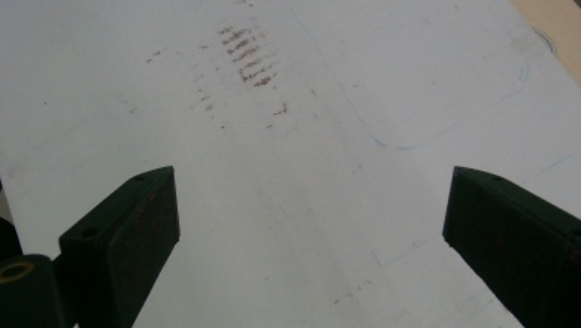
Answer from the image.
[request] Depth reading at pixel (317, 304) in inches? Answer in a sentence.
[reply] The camera is 10.0in from pixel (317, 304).
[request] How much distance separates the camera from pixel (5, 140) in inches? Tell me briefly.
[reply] About 10.7in from the camera.
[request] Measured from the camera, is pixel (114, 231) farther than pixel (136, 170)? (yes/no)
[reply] No
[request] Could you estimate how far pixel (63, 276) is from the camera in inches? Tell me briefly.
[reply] Approximately 2.5in.
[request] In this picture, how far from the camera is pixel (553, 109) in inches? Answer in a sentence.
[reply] The depth is 12.2in.
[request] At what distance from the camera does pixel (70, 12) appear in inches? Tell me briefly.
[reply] Somewhere near 12.2in.
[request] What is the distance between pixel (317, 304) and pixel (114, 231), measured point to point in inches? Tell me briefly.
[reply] Straight line: 8.6in.
